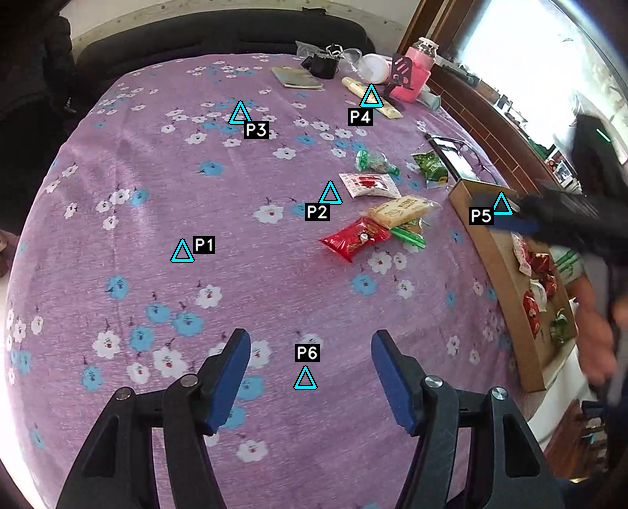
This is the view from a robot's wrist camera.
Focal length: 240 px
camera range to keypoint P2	24.6 centimeters
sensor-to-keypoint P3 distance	28.0 centimeters
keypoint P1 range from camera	18.1 centimeters
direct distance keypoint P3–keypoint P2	19.1 centimeters
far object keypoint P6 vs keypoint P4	Keypoint P4
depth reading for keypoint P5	13.3 centimeters
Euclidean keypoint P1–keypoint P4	44.0 centimeters
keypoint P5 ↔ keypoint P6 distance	19.6 centimeters
